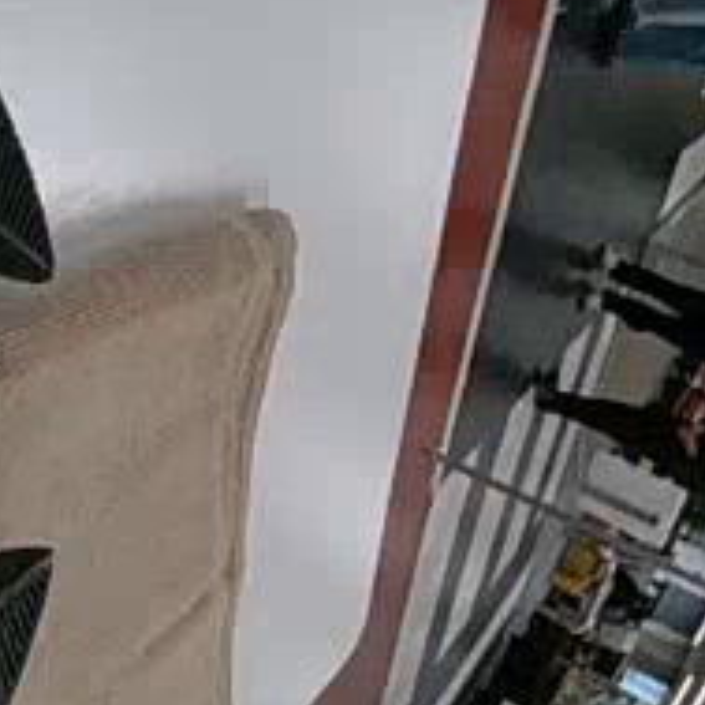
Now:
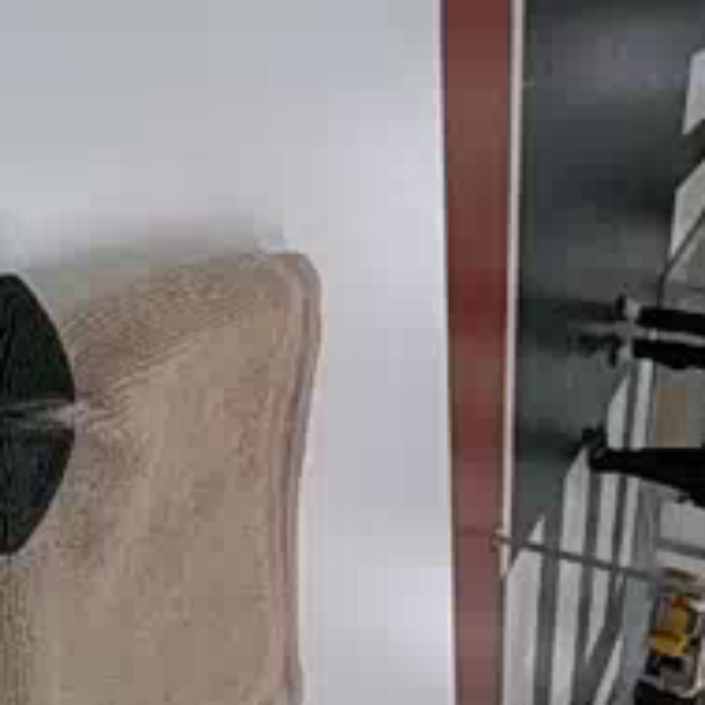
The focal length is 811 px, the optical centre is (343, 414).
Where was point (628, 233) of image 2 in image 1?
[624, 186]
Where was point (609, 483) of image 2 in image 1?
[550, 424]
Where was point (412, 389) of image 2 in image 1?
[393, 305]
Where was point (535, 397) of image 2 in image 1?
[500, 329]
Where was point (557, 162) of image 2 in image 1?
[573, 97]
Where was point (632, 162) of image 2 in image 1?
[646, 112]
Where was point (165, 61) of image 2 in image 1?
out of view
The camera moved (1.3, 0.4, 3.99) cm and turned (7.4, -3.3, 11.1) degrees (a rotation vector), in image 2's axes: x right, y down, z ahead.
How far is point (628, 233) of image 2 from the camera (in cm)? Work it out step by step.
In image 1: (624, 186)
Lens distortion: small
With the camera's turn undone = (624, 186) rotated by (-7.4, 3.3, -11.1) degrees = (628, 239)
Disparity in y = 239 - 233 = 6 px, too small to triangulate
Estimated depth ~ 498.7 cm
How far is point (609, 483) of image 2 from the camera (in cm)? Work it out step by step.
In image 1: (550, 424)
Lens distortion: small
With the camera's turn undone = (550, 424) rotated by (-7.4, 3.3, -11.1) degrees = (610, 484)
Disparity in x = 610 - 609 = 1 px, too small to triangulate
Estimated depth ~ 575.1 cm
